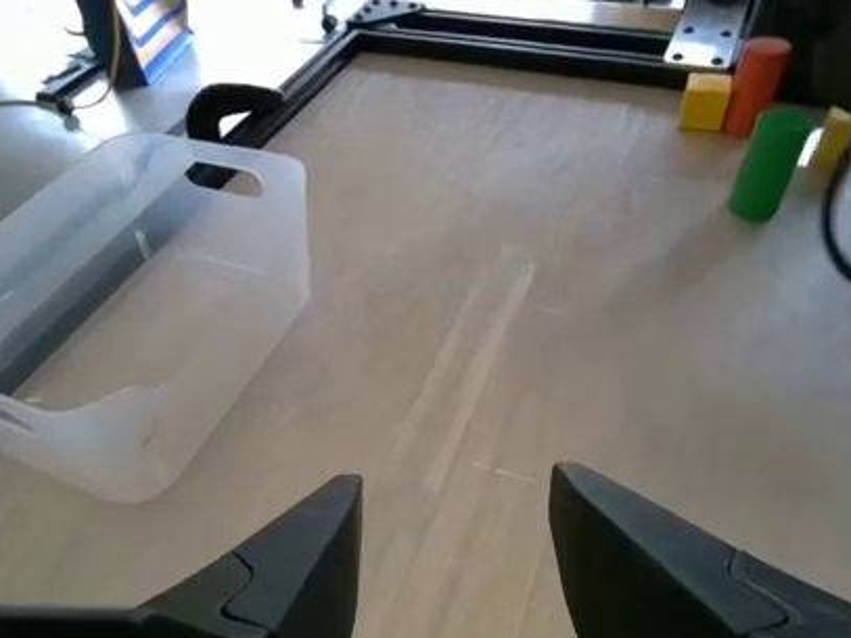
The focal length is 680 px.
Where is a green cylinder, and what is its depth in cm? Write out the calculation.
Position in the image: (783, 126)
Edge pixels: (746, 154), (794, 174)
Apparent span = √((794 - 746)² + (174 - 154)²) = 52 px
Actual span ≈ 3.1 cm
Depth = focal length · actual span / apparent span = 680 · 3.1 / 52 = 40.5 cm
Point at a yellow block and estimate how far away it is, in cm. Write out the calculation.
Position in the image: (705, 103)
Edge pixels: (703, 128), (708, 74)
Apparent span = √((708 - 703)² + (128 - 74)²) = 54 px
Actual span ≈ 3.8 cm
Depth = focal length · actual span / apparent span = 680 · 3.8 / 54 = 47.9 cm
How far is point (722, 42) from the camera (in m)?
0.565
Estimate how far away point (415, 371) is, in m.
0.374
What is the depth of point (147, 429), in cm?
29.5
